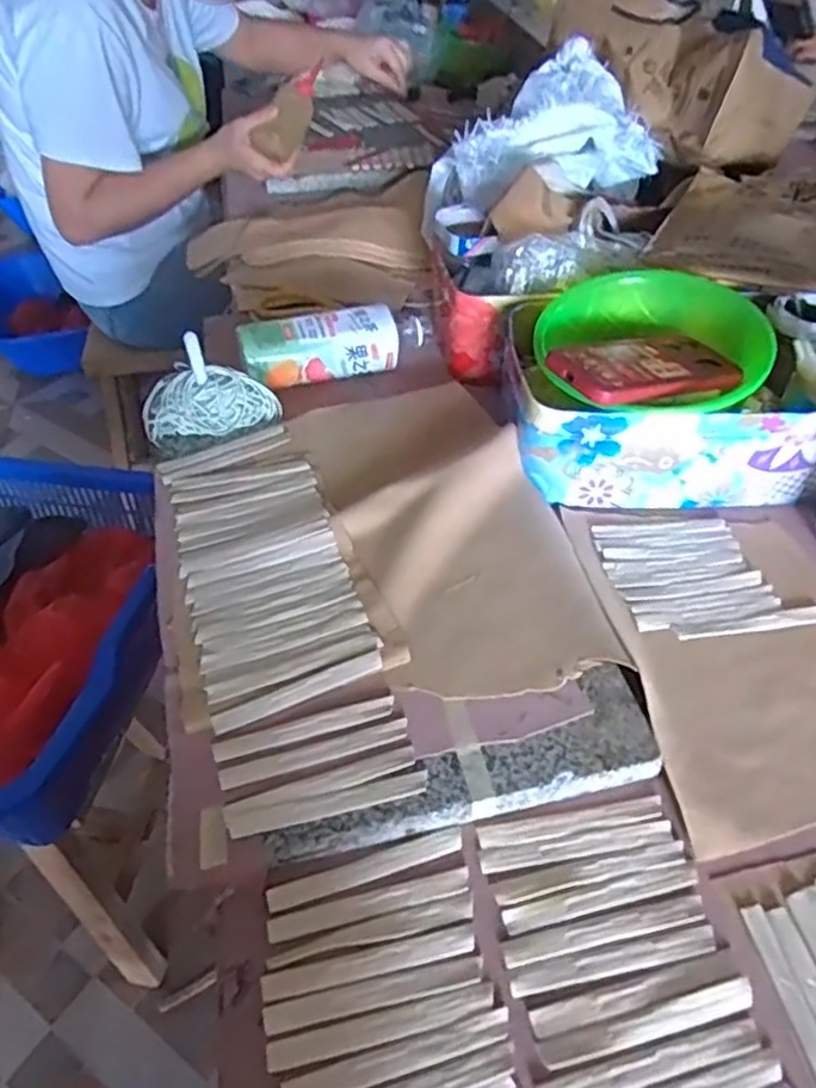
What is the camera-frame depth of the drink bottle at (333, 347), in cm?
76.9
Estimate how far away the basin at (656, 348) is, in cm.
64.4
